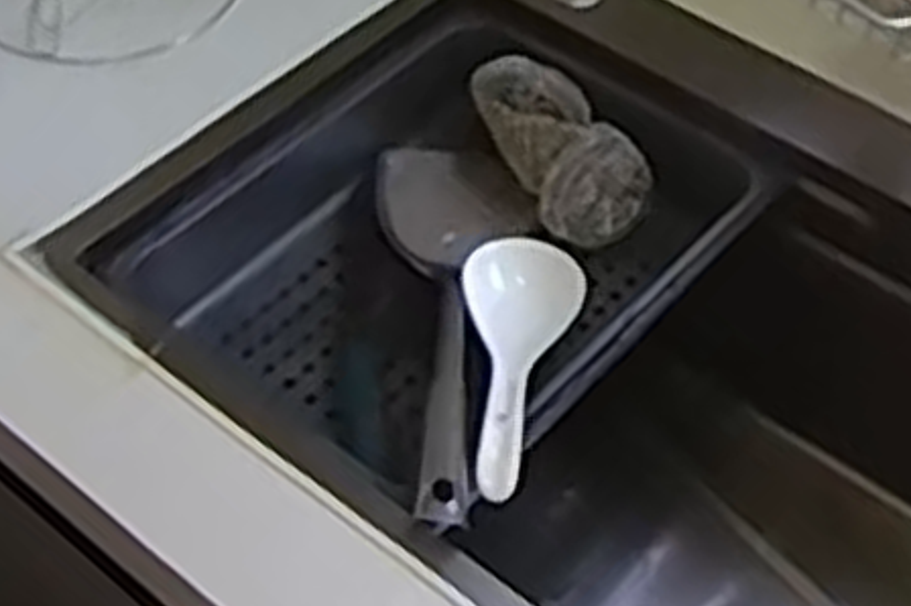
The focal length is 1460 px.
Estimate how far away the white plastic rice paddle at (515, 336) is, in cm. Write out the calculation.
Endpoints: (490, 240), (508, 499)
Actual size ≈ 14.6 cm
Apparent size = √((508 - 490)² + (499 - 240)²) = 260 px
Depth = focal length × actual size / apparent size = 1460 × 14.6 / 260 = 82.0 cm
